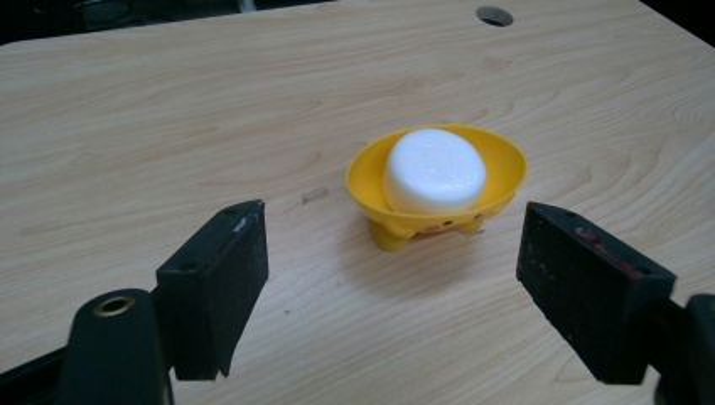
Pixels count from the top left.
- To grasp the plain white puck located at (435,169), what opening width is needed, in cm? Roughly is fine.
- 6 cm
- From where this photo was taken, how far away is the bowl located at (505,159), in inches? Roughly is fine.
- 10 in
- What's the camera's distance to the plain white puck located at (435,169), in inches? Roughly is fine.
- 9 in
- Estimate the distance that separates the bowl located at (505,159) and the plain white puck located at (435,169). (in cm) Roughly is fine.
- 6 cm
